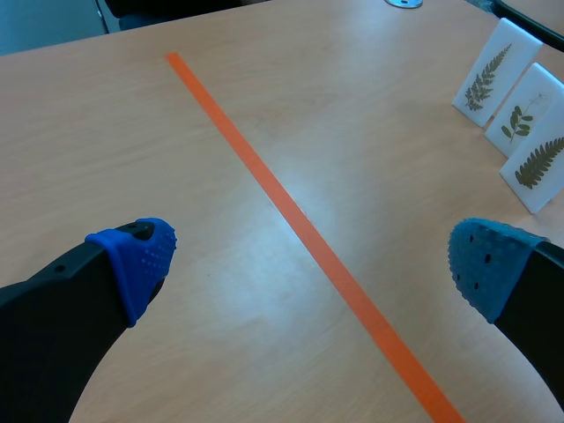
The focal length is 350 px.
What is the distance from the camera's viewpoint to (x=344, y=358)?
10.59 inches

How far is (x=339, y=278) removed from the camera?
30.6 centimetres

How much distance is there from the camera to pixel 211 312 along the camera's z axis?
284 millimetres

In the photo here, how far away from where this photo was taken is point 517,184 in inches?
14.51

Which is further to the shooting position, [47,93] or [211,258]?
[47,93]

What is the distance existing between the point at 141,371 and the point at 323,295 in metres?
0.153

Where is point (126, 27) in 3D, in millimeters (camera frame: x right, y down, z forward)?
(-364, -438, 788)

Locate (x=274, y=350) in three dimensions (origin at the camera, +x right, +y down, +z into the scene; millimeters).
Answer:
(-8, 103, 269)

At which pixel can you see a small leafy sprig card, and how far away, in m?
(524, 113), 0.371 m

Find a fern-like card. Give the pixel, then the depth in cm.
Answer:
(487,77), 40.5 cm

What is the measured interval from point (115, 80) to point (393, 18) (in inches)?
17.68

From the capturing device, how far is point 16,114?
400 mm

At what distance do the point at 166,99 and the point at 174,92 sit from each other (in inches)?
0.64

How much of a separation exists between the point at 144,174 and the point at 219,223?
0.336 ft

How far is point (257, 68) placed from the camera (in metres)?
0.475

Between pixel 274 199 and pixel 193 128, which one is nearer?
pixel 274 199

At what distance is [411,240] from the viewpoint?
33.3 centimetres

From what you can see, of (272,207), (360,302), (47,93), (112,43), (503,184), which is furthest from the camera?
(112,43)

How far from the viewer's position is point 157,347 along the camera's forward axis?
266 millimetres
